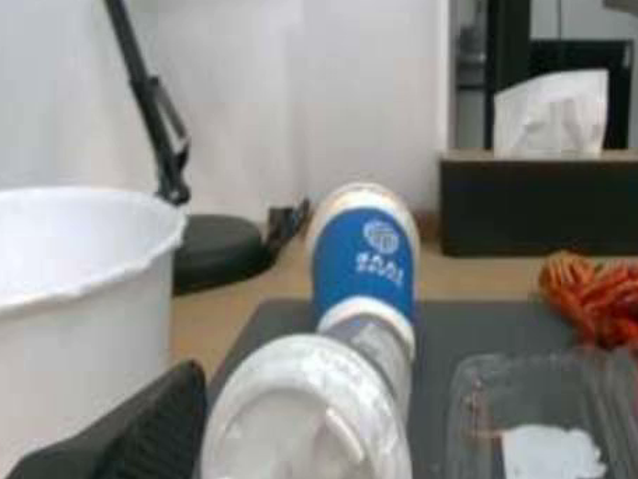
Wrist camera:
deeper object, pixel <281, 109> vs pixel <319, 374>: Pixel <281, 109>.
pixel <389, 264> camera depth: 485 mm.
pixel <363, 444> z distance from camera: 254 mm.
